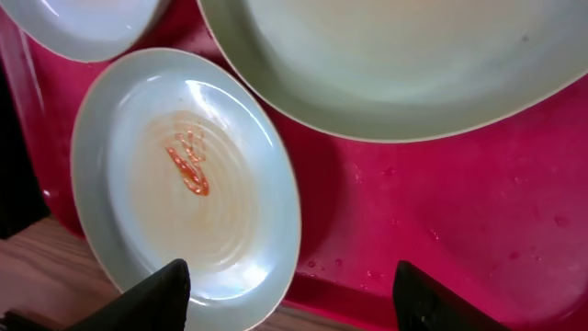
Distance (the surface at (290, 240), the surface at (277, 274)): 2.6 centimeters
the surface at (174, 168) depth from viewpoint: 20.3 centimeters
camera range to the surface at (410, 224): 15.6 centimeters
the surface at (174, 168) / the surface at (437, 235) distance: 16.7 centimeters
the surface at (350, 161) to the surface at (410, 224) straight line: 4.6 centimeters
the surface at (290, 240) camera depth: 16.8 centimeters
